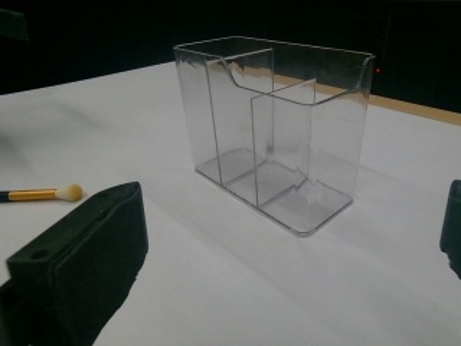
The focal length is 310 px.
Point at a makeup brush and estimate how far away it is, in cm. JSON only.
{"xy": [68, 193], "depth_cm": 23.2}
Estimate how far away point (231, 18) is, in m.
1.337
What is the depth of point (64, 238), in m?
0.061
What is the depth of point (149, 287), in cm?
16.7
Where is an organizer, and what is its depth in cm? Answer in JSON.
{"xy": [270, 117], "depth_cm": 17.3}
